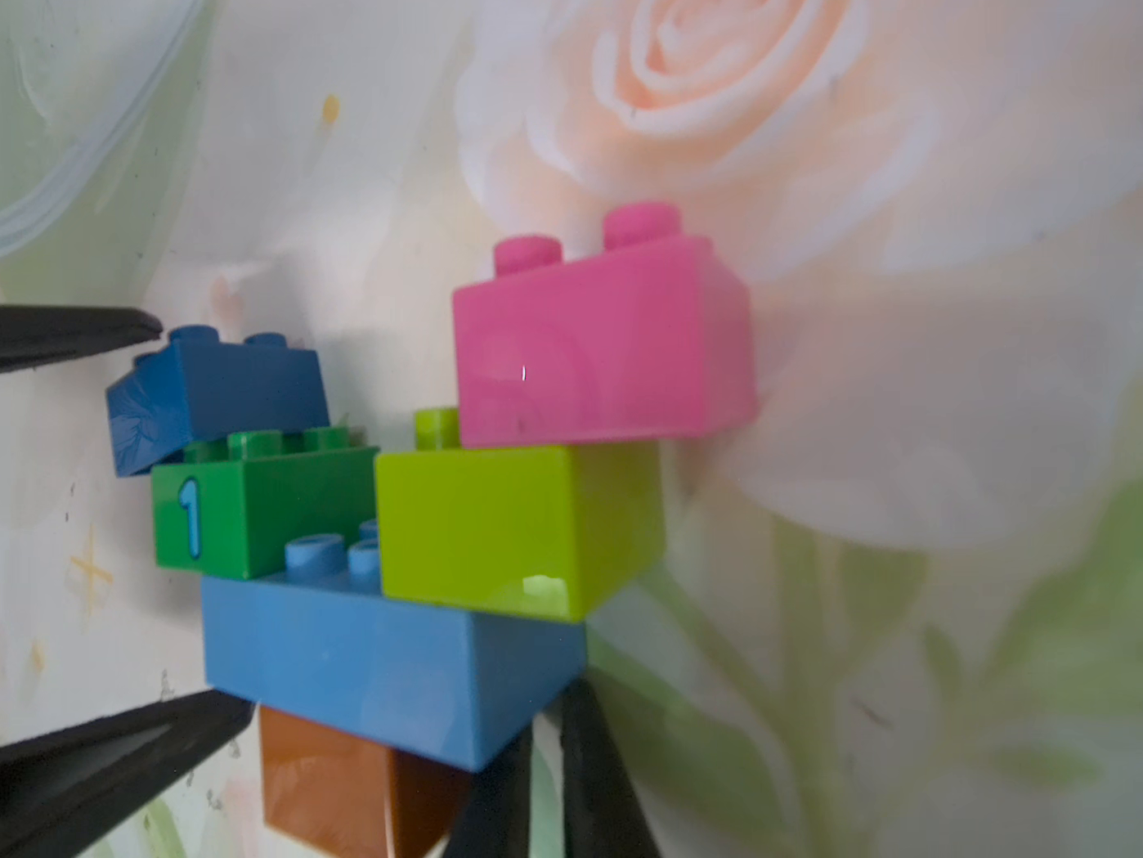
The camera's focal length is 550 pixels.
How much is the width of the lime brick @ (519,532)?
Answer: About 2.0 cm.
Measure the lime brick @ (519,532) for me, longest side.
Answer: Estimated 4.4 cm.
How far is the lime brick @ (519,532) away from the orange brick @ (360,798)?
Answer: The distance is about 5.0 cm.
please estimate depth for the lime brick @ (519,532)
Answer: Looks like 6.9 cm.
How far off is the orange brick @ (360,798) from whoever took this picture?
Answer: Its depth is about 8.3 cm.
